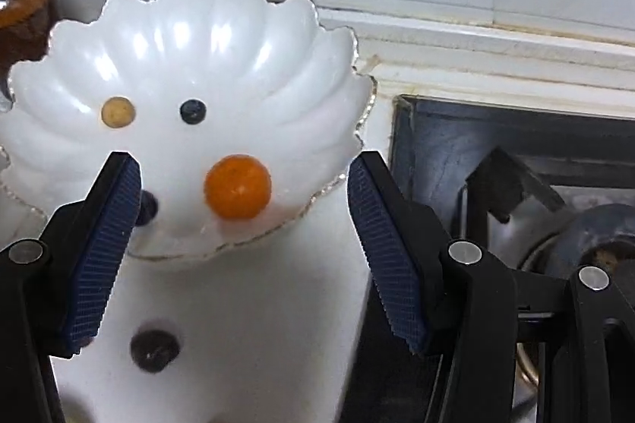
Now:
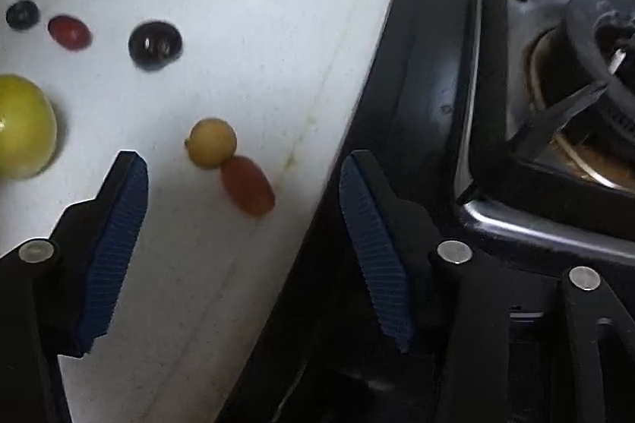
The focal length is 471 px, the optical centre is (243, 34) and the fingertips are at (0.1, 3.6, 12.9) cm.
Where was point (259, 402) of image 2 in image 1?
out of view
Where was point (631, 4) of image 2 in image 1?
[614, 216]
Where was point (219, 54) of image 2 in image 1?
[214, 346]
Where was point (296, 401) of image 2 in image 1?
out of view
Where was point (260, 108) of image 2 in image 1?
[260, 398]
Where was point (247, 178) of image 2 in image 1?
out of view
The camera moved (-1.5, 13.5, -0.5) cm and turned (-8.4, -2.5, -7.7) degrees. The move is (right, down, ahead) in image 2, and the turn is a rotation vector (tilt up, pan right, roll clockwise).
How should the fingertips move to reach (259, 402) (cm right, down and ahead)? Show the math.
In image 1: out of view, so can't triangulate
Estimated depth ≈ 12.9 cm
Right of the camera ≈ 0.6 cm
Down from the camera ≈ 13.1 cm
From the fingertips = (right, down, depth) − fingertips = (0.6, 13.1, 12.9) − (0.1, 3.6, 12.9) = (0.5, 9.5, 0.0) cm
Between the fingers? no
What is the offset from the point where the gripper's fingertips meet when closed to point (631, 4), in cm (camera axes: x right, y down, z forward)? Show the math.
In image 1: (614, 216)
Lens distortion: too large to triangulate
Estimated depth ≈ 22.0 cm
Right of the camera ≈ 24.5 cm
Down from the camera ≈ -1.9 cm
From the fingertips = (right, down, depth) − fingertips = (24.5, -1.9, 22.0) − (0.1, 3.6, 12.9) = (24.4, -5.5, 9.1) cm
Between the fingers? no
